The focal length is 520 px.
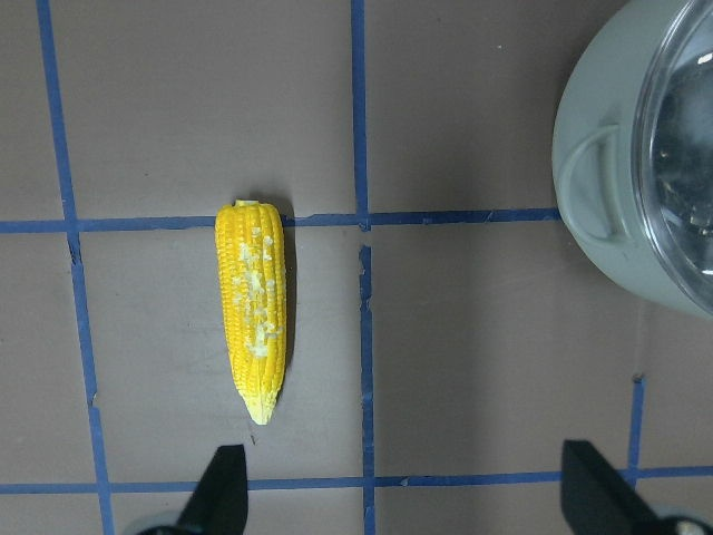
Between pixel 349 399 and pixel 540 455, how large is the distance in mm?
182

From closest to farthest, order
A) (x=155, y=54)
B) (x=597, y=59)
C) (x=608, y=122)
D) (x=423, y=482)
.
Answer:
(x=608, y=122)
(x=597, y=59)
(x=155, y=54)
(x=423, y=482)

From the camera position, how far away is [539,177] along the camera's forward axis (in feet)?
1.382

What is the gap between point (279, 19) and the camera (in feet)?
1.301

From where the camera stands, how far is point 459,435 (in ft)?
1.520

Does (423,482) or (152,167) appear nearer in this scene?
(152,167)

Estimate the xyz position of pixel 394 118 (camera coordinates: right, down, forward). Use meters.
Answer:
(0.028, -0.120, 0.411)

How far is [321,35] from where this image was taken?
39.9 centimetres

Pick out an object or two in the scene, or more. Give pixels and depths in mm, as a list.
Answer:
- corn [255,308]: 393 mm

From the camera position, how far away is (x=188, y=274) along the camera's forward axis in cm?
43.5

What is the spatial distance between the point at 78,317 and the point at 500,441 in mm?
384

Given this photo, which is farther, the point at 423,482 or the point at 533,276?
the point at 423,482

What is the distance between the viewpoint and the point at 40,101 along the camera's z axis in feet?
1.333

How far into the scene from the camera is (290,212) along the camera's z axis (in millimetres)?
426

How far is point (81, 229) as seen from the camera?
426 mm

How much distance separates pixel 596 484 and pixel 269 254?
0.985 feet

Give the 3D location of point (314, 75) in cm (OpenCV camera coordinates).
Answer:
(-3.5, -15.2, 40.5)

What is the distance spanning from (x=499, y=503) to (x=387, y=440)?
12.2 cm
